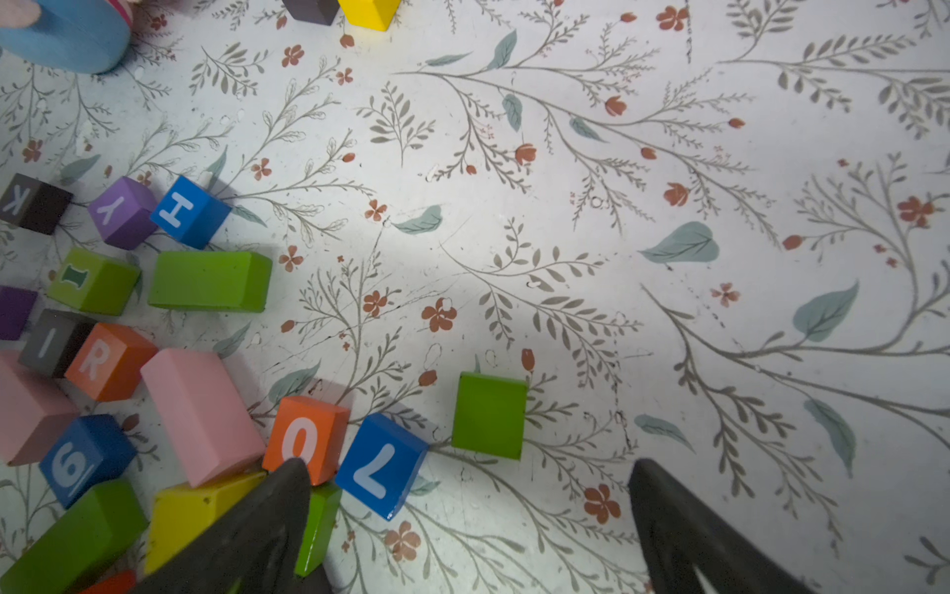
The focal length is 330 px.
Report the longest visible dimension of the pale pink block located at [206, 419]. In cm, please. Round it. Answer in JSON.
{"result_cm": 6}

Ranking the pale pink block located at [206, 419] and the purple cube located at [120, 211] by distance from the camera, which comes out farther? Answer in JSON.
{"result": "purple cube"}

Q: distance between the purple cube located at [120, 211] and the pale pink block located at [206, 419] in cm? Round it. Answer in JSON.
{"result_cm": 14}

